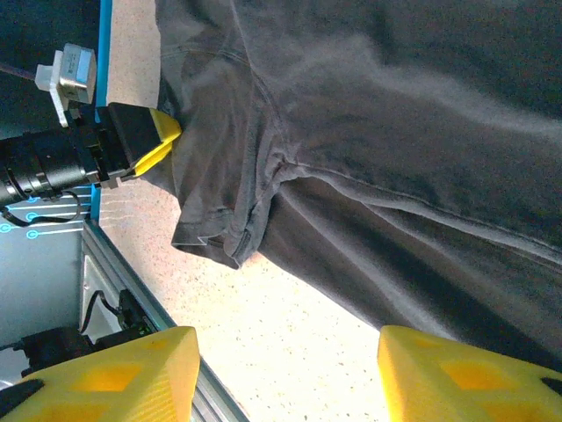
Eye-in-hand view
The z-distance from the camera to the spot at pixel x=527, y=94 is 16.1 centimetres.
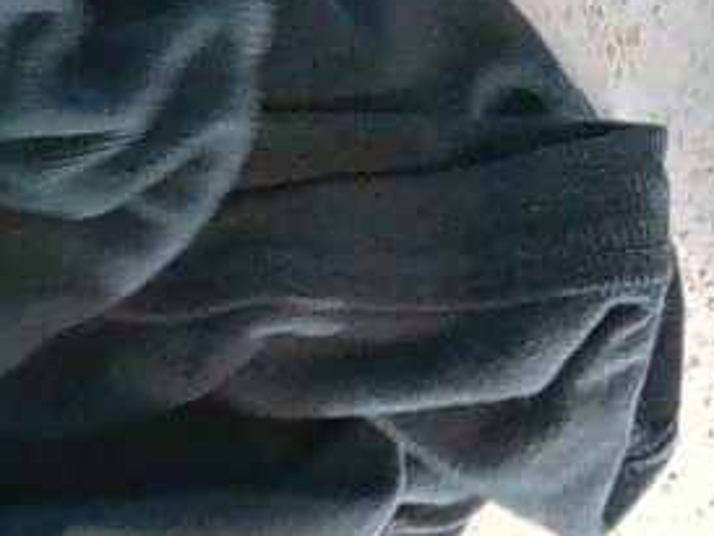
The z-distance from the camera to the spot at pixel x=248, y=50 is 14.4 centimetres.
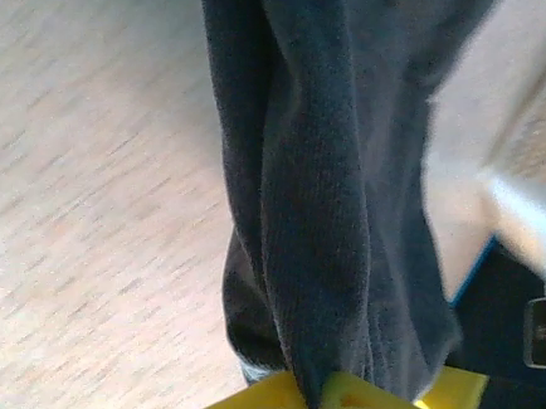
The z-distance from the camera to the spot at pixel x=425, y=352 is 24.3 centimetres.
